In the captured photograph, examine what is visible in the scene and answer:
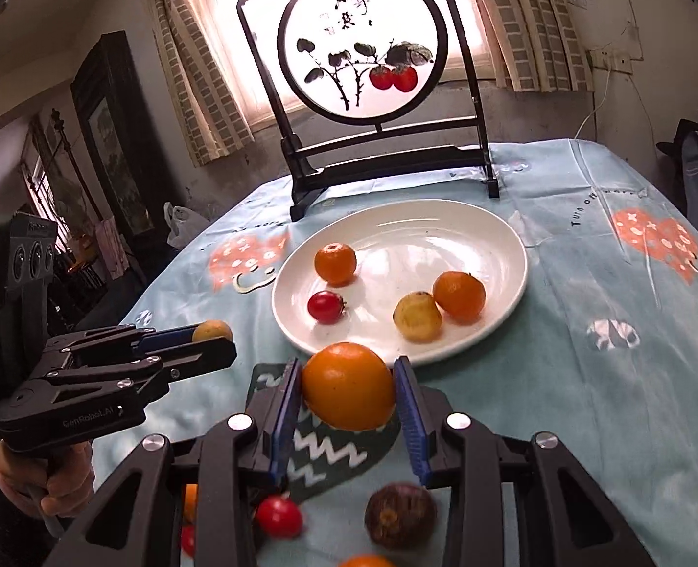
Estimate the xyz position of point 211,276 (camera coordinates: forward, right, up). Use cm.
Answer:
(44.5, -21.9, 1.2)

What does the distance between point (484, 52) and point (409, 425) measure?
115.0 centimetres

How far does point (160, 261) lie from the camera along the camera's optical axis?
5.209 feet

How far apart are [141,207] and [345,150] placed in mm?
1204

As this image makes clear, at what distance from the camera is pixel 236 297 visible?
0.38 m

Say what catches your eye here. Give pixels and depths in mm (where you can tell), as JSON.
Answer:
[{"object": "table", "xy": [599, 410]}, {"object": "round picture screen", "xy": [363, 51], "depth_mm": 375}, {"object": "big orange", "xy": [348, 386], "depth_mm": 106}]

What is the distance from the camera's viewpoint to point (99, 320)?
58.24 inches

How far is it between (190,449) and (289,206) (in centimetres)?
58.2

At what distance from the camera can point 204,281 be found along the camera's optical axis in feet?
1.45

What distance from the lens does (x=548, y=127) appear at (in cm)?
79.3

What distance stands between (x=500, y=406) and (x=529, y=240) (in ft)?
0.66

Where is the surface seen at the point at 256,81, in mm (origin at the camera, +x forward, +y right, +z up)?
(1045, -398, 872)

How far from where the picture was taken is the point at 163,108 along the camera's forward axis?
117.0 cm

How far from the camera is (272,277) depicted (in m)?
0.40

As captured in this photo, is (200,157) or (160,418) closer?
(160,418)

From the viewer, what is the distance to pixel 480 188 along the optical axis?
43.6 centimetres

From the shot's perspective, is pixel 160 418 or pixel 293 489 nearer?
pixel 293 489

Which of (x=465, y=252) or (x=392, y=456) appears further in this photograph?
(x=465, y=252)
